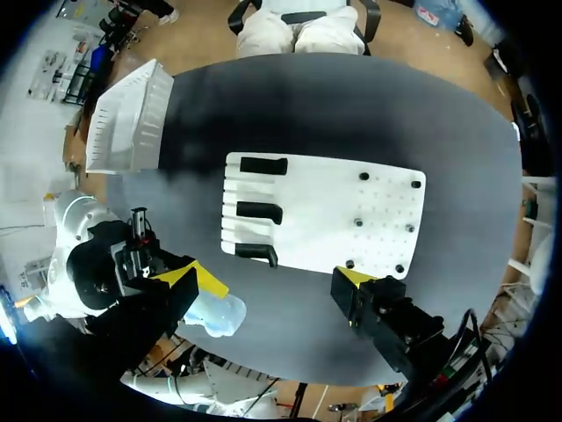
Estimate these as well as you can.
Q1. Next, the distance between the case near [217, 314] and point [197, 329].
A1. About 360 mm.

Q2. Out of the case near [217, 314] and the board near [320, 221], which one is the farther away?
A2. The board.

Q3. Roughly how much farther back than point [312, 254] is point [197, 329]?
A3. About 103 mm.

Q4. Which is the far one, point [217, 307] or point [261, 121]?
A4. Point [261, 121].

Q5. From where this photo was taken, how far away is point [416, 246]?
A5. About 208 mm.

